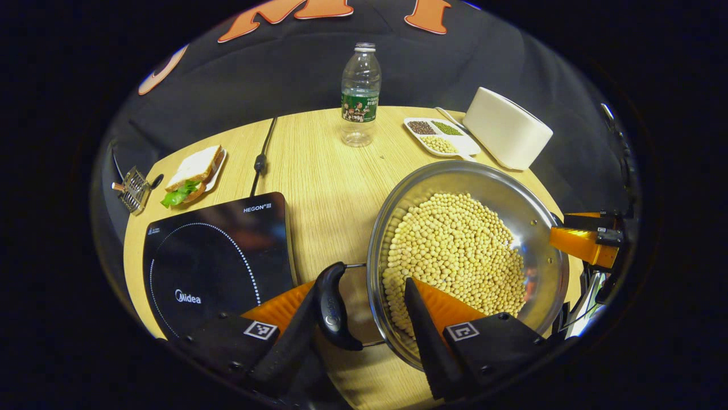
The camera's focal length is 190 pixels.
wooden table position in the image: (330, 165)
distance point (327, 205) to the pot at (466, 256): 194 mm
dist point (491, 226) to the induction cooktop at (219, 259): 336 mm
